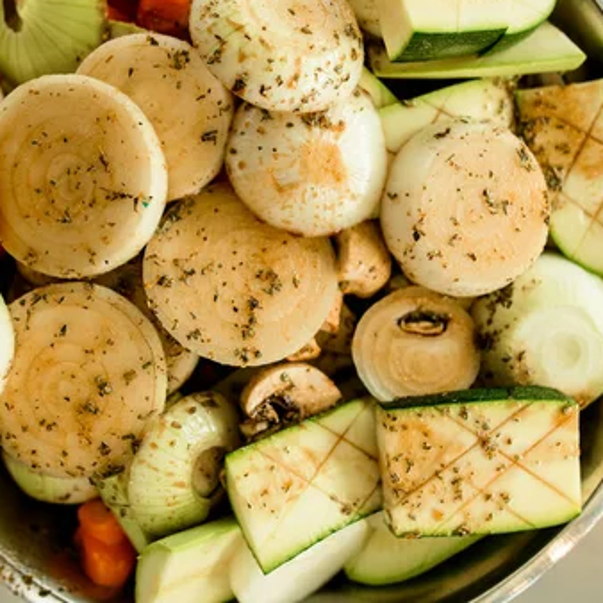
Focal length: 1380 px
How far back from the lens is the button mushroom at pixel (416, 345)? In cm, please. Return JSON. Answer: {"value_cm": 52}
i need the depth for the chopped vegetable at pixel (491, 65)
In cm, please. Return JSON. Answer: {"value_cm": 51}
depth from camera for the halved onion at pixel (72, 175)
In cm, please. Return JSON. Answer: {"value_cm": 49}
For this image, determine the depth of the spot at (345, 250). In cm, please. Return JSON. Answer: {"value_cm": 51}
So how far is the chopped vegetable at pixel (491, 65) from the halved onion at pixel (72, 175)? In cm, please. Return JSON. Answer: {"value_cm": 16}
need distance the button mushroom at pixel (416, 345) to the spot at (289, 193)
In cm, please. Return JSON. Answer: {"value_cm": 8}
